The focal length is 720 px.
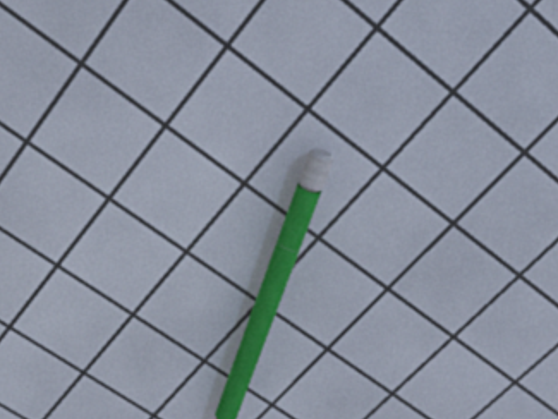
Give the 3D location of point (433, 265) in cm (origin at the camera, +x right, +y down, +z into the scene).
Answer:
(4.5, 1.6, 21.3)

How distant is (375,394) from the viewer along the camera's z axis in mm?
231

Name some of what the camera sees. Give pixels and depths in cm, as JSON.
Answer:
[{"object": "pen", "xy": [272, 289], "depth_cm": 20.6}]

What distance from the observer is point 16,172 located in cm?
19.5

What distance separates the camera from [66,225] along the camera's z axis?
7.97 inches

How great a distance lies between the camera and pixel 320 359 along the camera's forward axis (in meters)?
0.225

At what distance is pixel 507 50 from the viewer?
0.621ft

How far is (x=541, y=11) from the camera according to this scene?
186 millimetres

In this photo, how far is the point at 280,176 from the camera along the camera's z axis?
0.656 ft

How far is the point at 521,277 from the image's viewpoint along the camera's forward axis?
0.216 m
